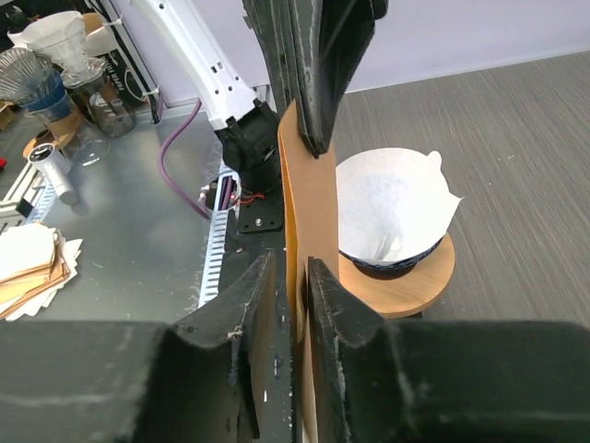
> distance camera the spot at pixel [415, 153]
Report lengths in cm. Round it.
29
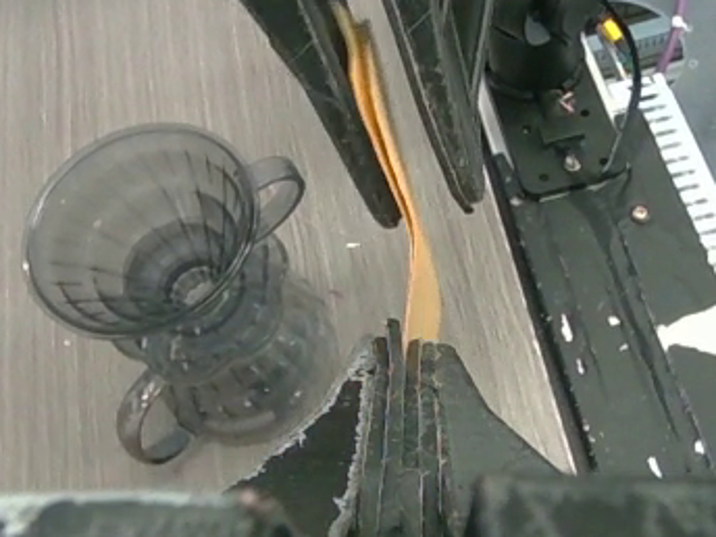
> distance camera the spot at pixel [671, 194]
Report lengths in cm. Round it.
50
